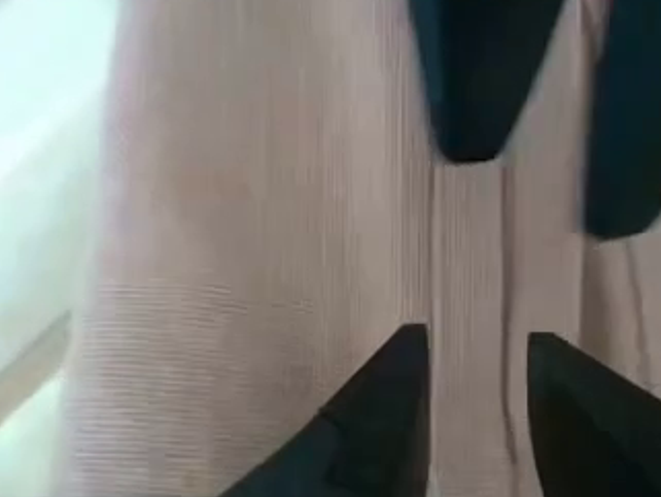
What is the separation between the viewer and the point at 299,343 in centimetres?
13.6

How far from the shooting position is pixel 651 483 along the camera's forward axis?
59 millimetres

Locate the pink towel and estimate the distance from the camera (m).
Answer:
(250, 180), 0.143 m

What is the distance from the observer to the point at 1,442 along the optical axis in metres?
0.16

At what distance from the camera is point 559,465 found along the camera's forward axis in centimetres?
8.4

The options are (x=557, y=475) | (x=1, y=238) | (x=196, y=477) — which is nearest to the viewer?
(x=557, y=475)

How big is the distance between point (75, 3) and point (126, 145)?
5.0 centimetres

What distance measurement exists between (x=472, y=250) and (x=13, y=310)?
106 millimetres

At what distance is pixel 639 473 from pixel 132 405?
9.5cm

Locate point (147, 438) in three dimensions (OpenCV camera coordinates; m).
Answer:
(-0.033, 0.035, 0.128)

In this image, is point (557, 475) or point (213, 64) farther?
point (213, 64)

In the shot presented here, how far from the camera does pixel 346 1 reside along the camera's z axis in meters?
0.15

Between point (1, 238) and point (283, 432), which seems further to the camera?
point (1, 238)

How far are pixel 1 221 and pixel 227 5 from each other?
7.3 centimetres

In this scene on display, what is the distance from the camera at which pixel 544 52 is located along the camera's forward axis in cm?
9.3

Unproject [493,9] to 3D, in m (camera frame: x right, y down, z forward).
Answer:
(0.022, -0.032, 0.087)

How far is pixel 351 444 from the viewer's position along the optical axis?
0.222 feet

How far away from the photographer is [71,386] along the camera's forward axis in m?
0.13
